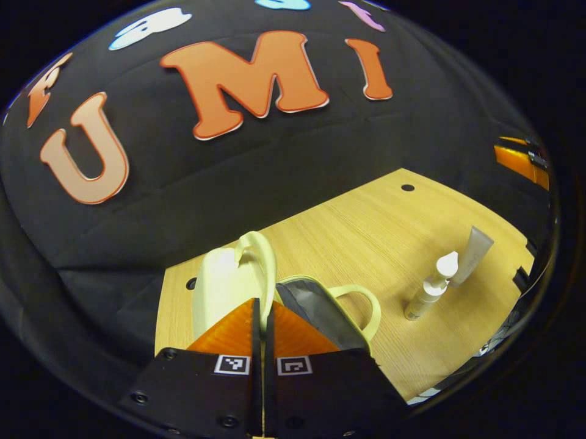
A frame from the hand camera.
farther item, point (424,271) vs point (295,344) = point (424,271)
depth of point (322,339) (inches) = 3.2
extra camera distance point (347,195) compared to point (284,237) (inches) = 3.3
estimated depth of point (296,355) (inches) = 2.7
